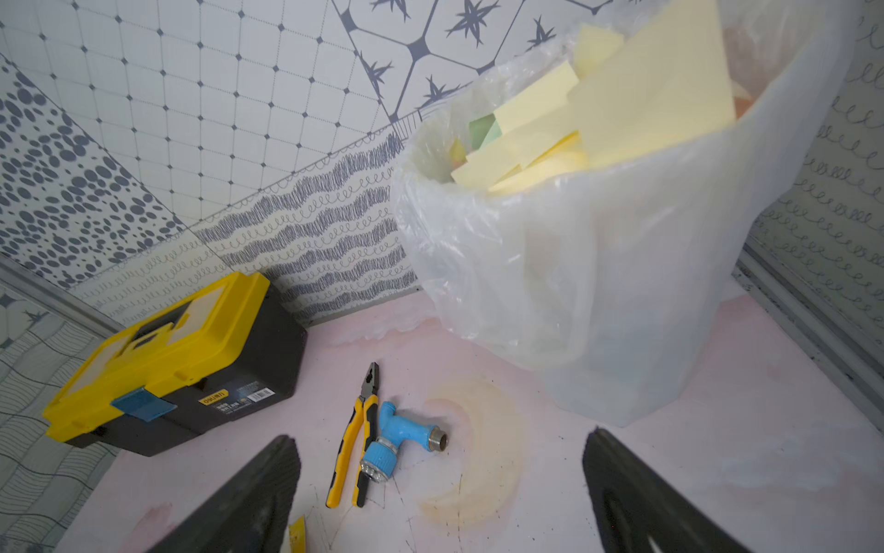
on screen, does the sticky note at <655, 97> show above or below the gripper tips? above
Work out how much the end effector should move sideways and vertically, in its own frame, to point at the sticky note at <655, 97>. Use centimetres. right: 8.7 centimetres, up: 9.0 centimetres
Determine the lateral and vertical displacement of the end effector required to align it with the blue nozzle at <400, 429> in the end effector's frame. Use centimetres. left: 4.8 centimetres, down: 24.9 centimetres
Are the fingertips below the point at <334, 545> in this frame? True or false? false
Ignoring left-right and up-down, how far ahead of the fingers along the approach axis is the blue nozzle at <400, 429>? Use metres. 0.199 metres
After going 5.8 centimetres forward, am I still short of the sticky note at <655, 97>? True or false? true
